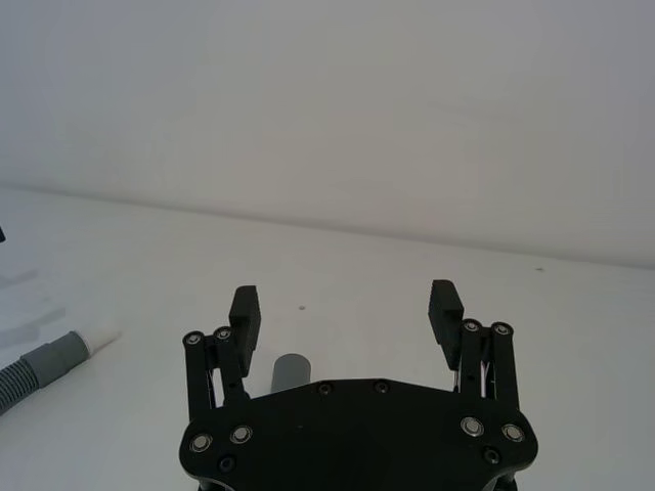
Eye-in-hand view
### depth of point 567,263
about 46.6cm

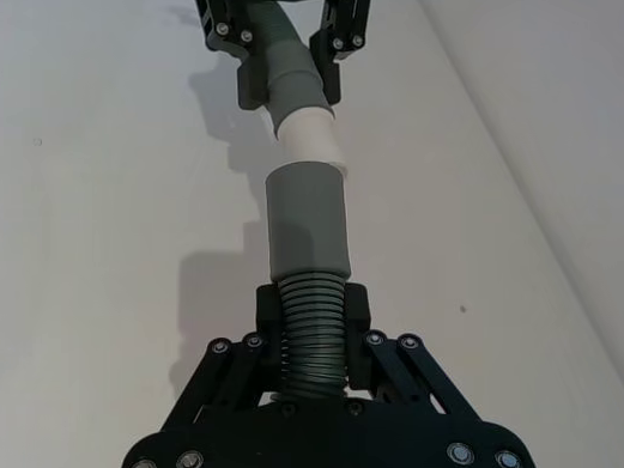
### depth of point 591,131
about 45.5cm

